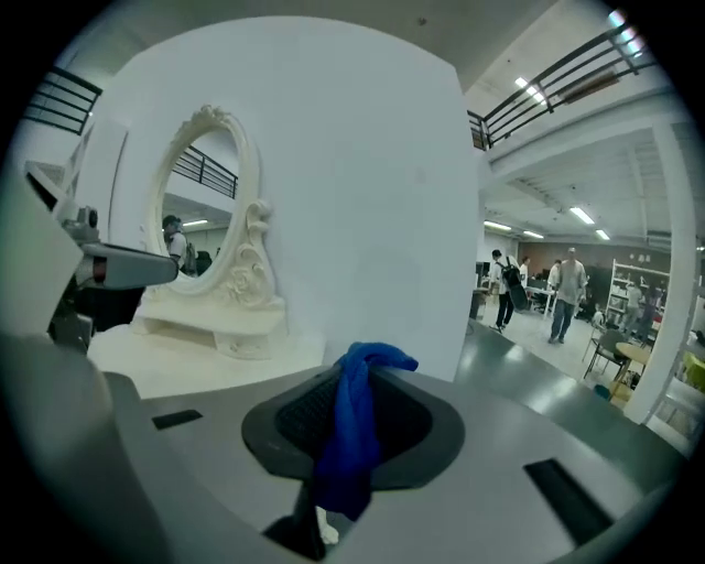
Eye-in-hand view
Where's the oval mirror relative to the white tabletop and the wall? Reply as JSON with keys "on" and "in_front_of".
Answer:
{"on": "white tabletop", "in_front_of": "white wall"}
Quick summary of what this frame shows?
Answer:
A fisheye wrist-camera view of a gripper with blue fabric at it, facing an ornate white vanity mirror, with people walking around a large room on the right.
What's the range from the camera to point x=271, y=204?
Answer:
44.2 centimeters
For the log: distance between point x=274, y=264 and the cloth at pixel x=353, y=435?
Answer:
49.3 centimeters
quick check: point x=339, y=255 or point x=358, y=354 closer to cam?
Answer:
point x=358, y=354
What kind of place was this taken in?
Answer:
A bright indoor open-plan workspace with white walls and a railed upper level.
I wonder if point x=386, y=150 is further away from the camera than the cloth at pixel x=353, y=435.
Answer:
yep
